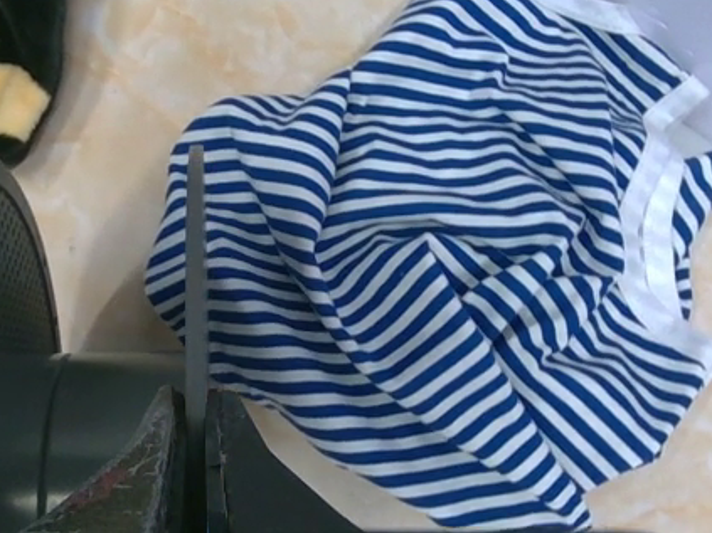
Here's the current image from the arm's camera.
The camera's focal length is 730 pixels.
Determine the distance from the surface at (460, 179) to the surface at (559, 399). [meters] 0.096
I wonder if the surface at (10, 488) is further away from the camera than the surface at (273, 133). nope
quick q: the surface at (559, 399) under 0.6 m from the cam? yep
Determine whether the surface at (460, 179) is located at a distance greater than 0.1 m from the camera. yep
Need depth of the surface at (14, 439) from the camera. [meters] 0.176
